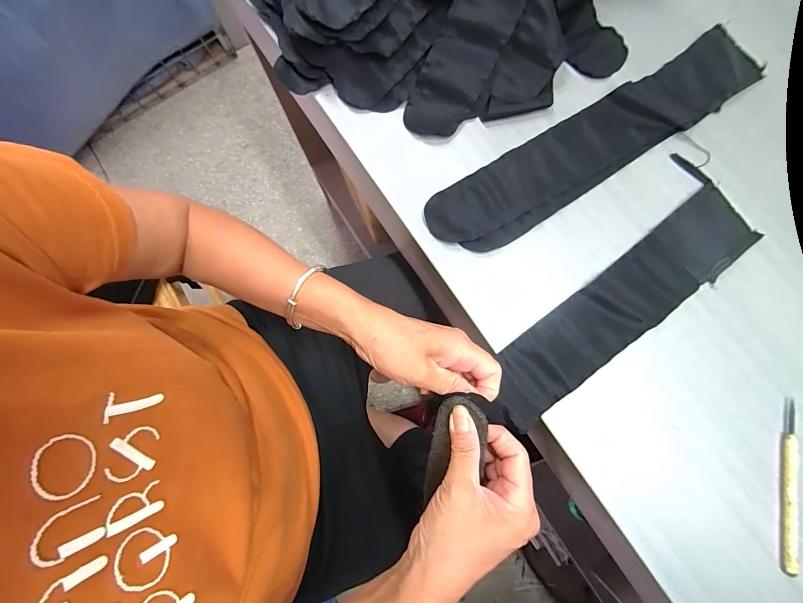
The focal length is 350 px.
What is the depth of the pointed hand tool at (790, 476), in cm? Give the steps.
Opposite edges: (787, 399), (789, 576)
Physical size parallel to the image plane ≈ 15.8 cm
Apparent size = √((789 − 787)² + (576 − 399)²) = 177 px
Depth = focal length × physical size / apparent size = 350 × 15.8 / 177 = 31.2 cm
